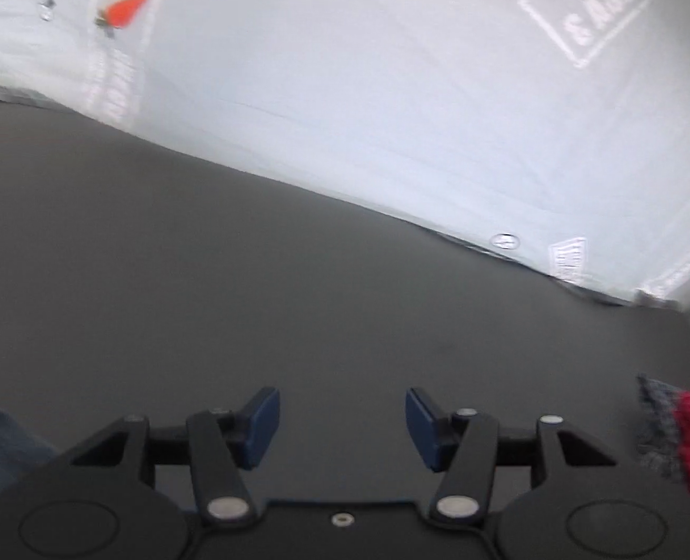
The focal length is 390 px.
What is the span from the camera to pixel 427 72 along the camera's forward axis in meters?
0.323

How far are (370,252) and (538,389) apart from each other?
22.1 cm

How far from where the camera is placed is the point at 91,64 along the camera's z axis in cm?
35.1

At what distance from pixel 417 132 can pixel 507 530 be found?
38.3 centimetres

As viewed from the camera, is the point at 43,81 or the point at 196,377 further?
the point at 43,81

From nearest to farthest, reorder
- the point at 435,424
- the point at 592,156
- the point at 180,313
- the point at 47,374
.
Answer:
1. the point at 435,424
2. the point at 47,374
3. the point at 180,313
4. the point at 592,156

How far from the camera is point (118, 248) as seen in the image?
281mm

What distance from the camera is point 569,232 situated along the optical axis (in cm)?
46.8

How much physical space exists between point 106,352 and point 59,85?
420 millimetres

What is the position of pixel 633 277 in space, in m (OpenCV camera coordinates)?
(0.500, -0.010, 0.547)

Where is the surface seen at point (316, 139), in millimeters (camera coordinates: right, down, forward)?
(-31, -152, 405)

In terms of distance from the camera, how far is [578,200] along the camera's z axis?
1.384 feet

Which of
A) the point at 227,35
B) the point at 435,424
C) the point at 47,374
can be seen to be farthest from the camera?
the point at 227,35

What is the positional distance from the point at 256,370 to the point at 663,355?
62.6cm

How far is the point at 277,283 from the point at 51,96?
0.449m

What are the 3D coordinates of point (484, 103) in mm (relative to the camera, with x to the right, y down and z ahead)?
(135, -173, 339)

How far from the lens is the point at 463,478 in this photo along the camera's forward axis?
63 mm

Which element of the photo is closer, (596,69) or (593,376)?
(596,69)

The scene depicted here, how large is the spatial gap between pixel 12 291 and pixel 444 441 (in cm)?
30.2

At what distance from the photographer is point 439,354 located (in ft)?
1.094

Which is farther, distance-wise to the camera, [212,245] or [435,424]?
[212,245]

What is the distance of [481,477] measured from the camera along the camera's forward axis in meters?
0.063

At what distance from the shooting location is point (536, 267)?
0.508 m
